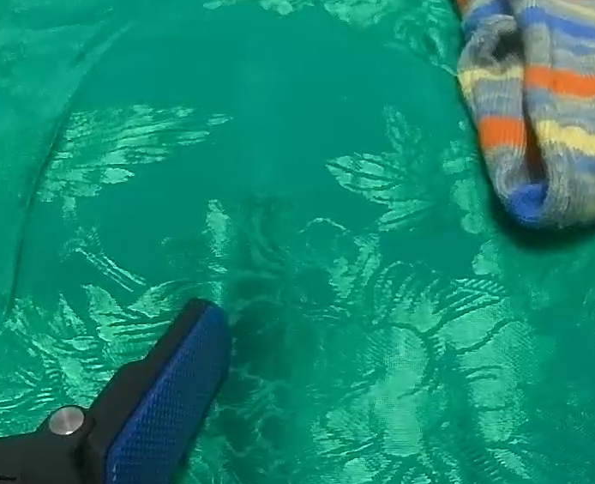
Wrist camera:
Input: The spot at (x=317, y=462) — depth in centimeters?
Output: About 9.1 cm
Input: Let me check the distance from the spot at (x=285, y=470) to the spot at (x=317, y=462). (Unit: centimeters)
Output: About 0.6 cm
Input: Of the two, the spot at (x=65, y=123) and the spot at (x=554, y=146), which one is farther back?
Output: The spot at (x=65, y=123)
